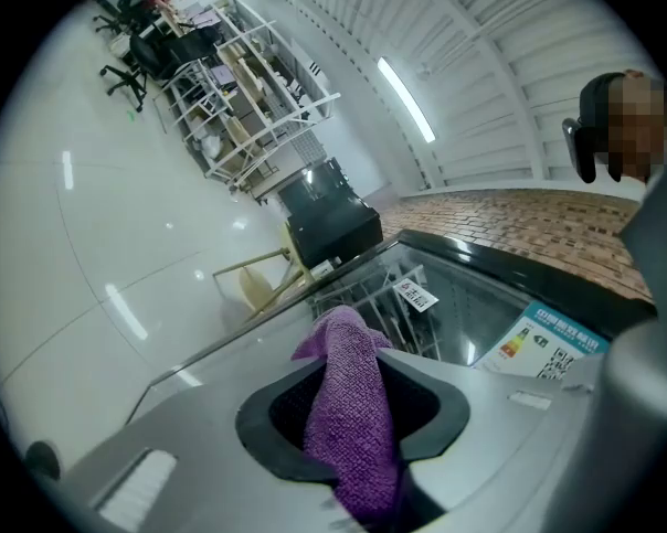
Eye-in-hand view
i need the depth for the spot at (x=413, y=363)
2.8 inches
Say the depth of the spot at (x=257, y=199).
132.6 inches
Which is nearer in depth, the spot at (x=399, y=225) or the spot at (x=210, y=289)?
The spot at (x=210, y=289)
Estimate the camera's range to the spot at (x=315, y=260).
35.4 inches
Could you work out the distance between the spot at (x=347, y=222) and the spot at (x=210, y=289)?
42.0 inches
